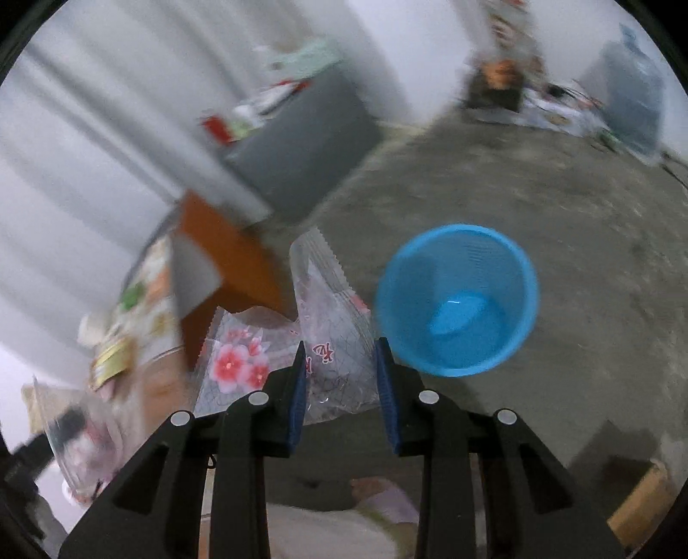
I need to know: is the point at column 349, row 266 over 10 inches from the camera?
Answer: yep
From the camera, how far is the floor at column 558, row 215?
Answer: 51.2 centimeters
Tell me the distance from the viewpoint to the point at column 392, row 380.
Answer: 8.4 centimeters
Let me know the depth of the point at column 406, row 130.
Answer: 100.8 centimeters
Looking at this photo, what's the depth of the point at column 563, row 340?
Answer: 40.5 centimeters
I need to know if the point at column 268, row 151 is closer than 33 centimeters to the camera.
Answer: nope
